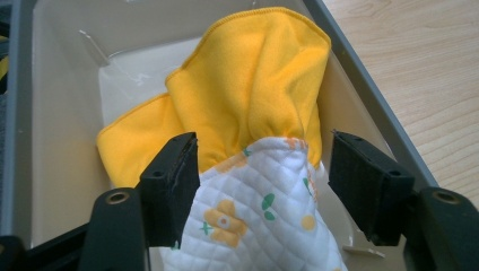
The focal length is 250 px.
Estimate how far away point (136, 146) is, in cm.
17.7
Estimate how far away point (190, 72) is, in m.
0.17
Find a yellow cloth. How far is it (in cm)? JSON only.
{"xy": [240, 97], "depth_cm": 13.6}
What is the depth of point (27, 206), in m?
0.12
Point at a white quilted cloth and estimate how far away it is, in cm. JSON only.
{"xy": [257, 229], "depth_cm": 13.4}
